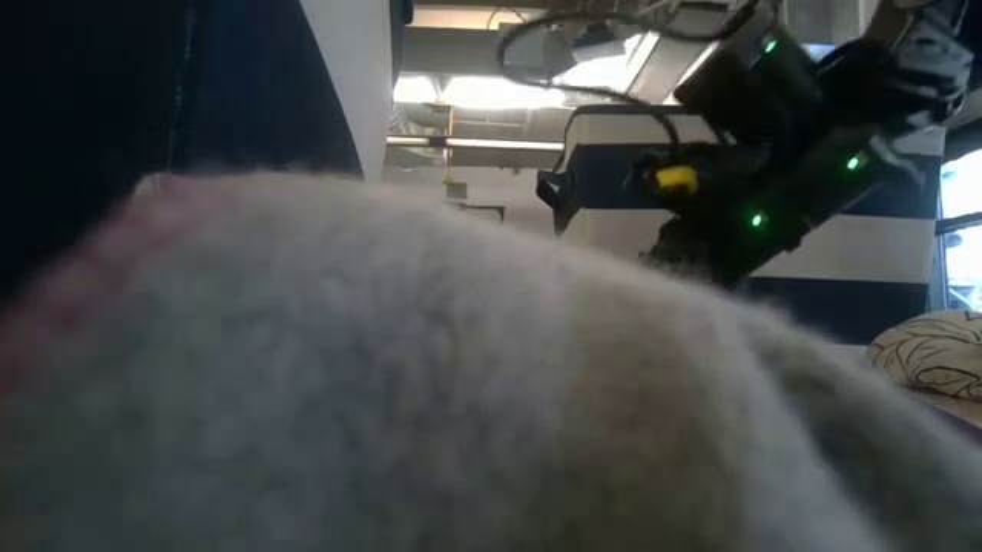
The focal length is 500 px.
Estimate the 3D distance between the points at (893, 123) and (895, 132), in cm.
1.0
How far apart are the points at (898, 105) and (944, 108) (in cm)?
2.9
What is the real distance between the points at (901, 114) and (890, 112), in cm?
0.5
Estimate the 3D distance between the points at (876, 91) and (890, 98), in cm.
0.9
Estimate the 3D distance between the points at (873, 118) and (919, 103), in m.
0.023
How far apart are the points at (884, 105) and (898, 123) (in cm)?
1.5
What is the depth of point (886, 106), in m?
0.306
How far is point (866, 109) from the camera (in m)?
0.316
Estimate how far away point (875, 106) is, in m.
0.311
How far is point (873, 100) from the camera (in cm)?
31.0
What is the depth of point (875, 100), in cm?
30.9
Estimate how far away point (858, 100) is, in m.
0.319
